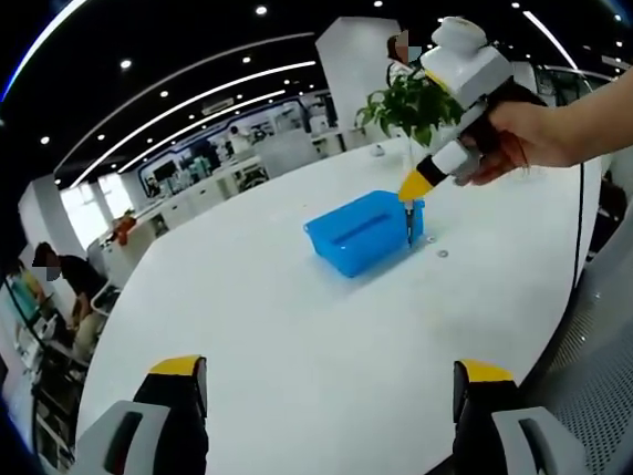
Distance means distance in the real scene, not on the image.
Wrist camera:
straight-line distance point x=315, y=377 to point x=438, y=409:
123 mm
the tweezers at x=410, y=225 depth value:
258 mm
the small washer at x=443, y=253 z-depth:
299 mm
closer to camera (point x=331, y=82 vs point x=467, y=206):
point x=467, y=206
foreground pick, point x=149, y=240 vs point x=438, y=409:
point x=438, y=409
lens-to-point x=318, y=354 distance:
228 mm
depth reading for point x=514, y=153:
156 mm
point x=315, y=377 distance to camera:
204 mm
